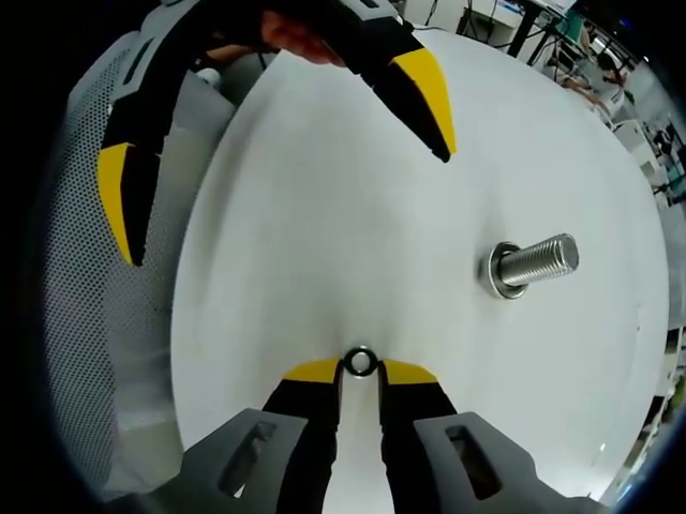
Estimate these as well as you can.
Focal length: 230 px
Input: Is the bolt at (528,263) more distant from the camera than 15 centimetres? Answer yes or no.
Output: No
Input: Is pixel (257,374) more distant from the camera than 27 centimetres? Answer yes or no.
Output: No
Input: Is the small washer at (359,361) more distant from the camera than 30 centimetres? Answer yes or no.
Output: No
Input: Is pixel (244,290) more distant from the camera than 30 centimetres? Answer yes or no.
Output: No
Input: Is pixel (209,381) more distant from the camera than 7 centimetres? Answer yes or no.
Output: Yes
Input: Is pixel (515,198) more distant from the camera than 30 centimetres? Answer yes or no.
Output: No
